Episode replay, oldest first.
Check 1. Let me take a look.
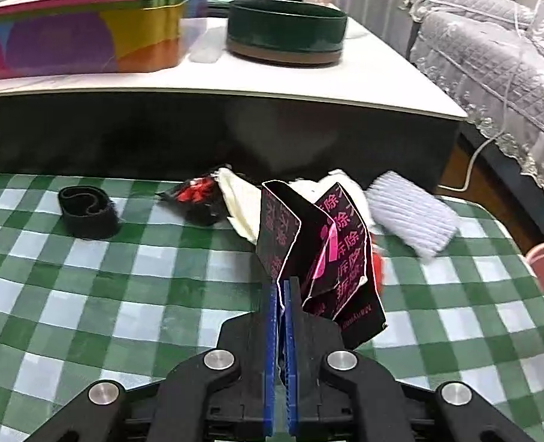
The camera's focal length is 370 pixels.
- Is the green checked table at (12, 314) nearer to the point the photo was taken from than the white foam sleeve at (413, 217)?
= yes
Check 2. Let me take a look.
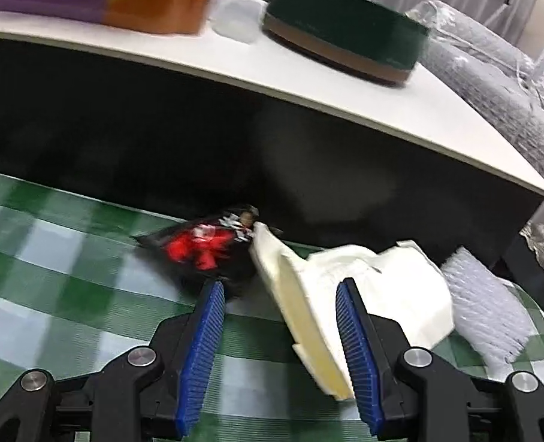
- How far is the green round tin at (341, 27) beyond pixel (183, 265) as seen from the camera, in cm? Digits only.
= 4.2
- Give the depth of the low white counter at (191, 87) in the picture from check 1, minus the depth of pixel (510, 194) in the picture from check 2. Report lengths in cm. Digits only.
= 6.7
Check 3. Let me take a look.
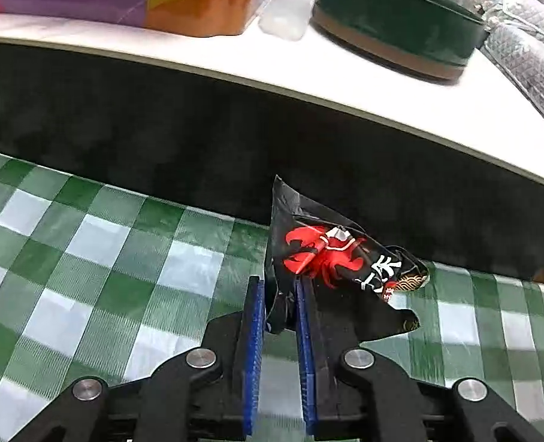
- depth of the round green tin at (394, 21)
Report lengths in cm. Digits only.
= 21.3
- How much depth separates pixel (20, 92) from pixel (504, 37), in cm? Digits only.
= 89.7
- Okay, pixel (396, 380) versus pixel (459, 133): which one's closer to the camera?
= pixel (396, 380)
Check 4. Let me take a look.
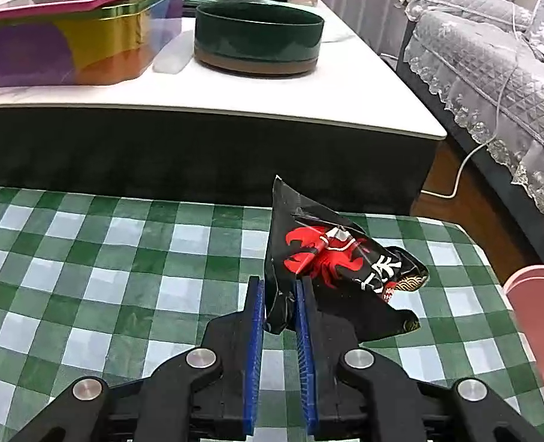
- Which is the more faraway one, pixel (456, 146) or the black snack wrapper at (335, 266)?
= pixel (456, 146)
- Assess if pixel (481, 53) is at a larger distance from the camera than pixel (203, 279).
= yes
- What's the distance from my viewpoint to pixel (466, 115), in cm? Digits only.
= 102.7
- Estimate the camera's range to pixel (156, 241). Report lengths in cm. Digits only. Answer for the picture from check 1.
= 29.4
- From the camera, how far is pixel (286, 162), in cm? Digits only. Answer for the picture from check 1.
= 34.7
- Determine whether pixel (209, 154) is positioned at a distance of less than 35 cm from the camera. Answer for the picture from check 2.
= yes
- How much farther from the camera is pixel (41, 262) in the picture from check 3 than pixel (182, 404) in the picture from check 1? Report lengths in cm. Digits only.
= 11.8
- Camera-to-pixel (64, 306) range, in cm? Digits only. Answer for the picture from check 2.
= 15.8
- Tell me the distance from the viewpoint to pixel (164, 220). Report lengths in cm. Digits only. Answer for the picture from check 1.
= 31.3
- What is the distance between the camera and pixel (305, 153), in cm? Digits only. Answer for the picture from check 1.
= 34.2
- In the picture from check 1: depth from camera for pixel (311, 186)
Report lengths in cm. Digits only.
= 33.0
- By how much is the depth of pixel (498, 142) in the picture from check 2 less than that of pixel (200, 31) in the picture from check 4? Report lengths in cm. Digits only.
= 6.1
